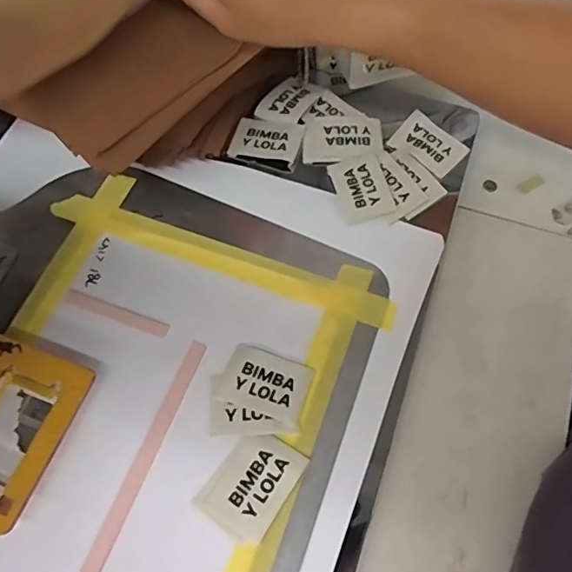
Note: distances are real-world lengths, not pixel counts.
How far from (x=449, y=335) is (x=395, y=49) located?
198mm

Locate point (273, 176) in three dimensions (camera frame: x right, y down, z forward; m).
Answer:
(-0.010, -0.092, 0.426)

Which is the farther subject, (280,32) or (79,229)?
(79,229)

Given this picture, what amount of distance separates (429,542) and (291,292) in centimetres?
19.0

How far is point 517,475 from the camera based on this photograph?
1.077 ft

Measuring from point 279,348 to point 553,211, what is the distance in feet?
0.852

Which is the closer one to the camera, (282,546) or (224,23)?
(282,546)

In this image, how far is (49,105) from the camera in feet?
1.218

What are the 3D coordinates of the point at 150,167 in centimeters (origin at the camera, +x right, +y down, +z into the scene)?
(-11.3, -9.9, 42.8)

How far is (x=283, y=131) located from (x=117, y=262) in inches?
7.00

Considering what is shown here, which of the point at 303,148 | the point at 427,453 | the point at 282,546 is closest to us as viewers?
the point at 282,546

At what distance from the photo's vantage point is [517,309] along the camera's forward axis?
381 mm

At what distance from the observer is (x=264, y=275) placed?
382 millimetres

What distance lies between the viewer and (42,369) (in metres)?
0.334

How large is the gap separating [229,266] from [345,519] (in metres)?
0.194

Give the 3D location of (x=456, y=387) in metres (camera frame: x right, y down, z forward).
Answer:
(0.120, 0.071, 0.352)

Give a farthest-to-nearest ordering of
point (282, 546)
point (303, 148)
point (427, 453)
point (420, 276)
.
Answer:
point (303, 148) > point (420, 276) > point (427, 453) > point (282, 546)

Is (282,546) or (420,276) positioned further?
(420,276)

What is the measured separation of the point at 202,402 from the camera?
341mm

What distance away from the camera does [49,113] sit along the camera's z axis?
0.376 meters

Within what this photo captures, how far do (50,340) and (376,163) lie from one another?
28.5 centimetres

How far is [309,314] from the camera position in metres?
0.368

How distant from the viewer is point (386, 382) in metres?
0.347
